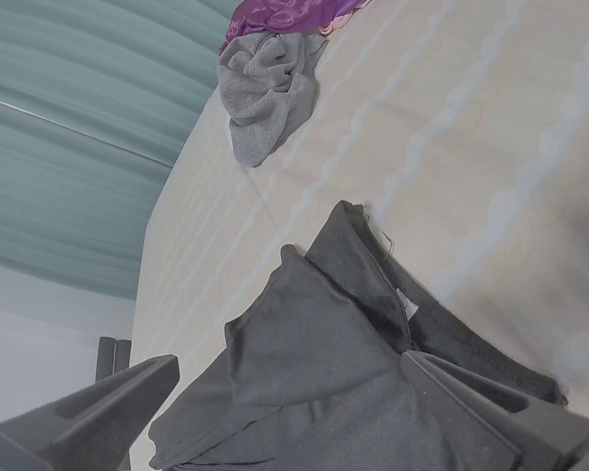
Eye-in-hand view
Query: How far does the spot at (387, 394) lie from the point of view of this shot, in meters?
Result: 0.120 m
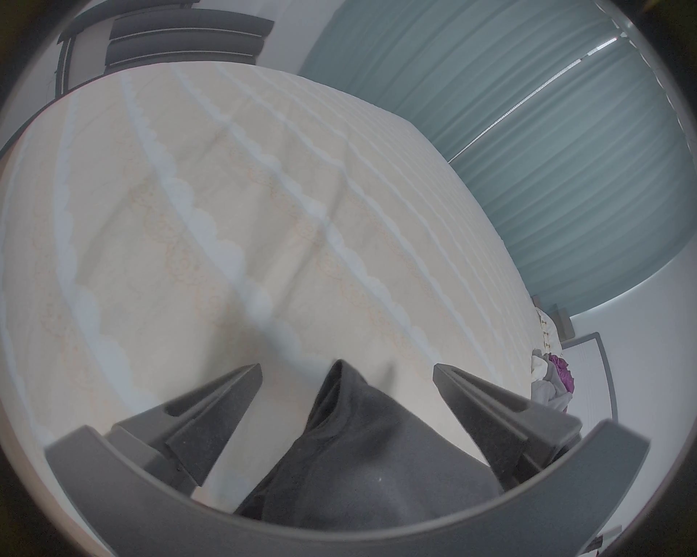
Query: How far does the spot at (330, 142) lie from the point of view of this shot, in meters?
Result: 0.208 m
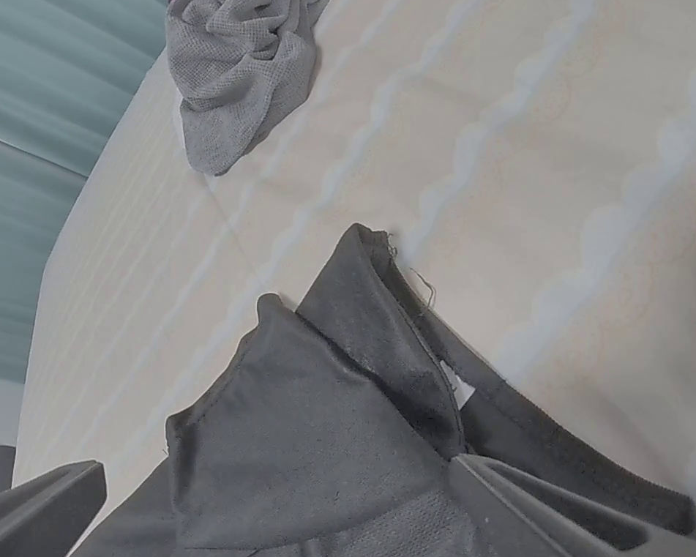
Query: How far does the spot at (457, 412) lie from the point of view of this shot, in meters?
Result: 0.140 m
